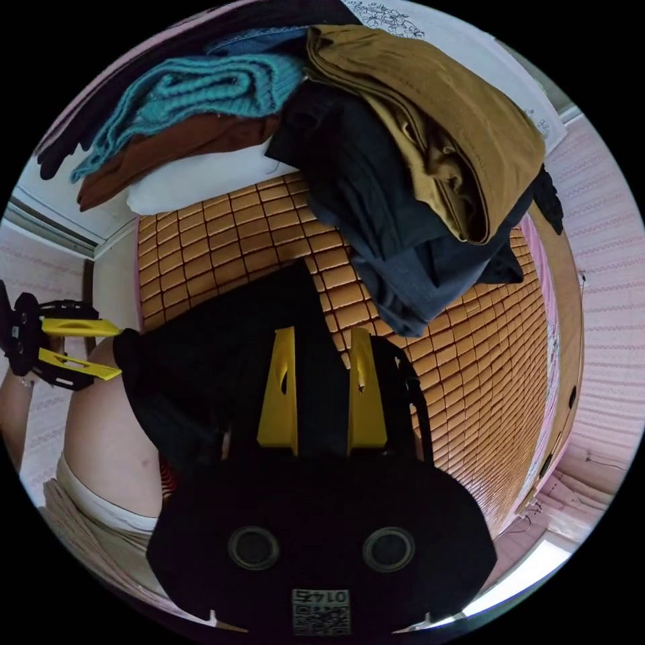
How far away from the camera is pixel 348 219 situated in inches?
6.61

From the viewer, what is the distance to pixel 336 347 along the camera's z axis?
24.7 cm

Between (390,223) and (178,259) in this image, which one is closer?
(390,223)

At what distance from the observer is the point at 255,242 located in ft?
0.79

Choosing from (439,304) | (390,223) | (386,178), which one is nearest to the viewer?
(386,178)

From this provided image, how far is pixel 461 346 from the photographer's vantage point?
0.29m

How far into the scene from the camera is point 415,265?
195 mm

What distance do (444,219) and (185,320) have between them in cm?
32.4

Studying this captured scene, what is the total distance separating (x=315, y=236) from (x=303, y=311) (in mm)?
111

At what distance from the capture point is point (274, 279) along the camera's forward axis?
0.24 metres

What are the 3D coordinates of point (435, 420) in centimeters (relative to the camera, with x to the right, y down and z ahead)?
(19.7, 16.2, 27.9)

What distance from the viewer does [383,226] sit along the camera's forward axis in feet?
0.47

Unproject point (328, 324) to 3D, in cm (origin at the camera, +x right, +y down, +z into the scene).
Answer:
(0.5, -0.6, 24.9)

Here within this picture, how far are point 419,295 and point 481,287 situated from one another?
220 millimetres

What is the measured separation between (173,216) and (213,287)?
0.544ft

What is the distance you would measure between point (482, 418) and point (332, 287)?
1.395 ft

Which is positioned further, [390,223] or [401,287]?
[401,287]

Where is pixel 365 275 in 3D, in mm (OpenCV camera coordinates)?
(55, -72, 243)

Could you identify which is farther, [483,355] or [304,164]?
[483,355]

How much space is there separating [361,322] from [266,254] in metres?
0.16

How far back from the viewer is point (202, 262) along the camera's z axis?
0.23 m

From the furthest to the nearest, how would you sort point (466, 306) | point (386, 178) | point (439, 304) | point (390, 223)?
point (466, 306) > point (439, 304) > point (390, 223) > point (386, 178)

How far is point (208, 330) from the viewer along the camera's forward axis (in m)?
0.22
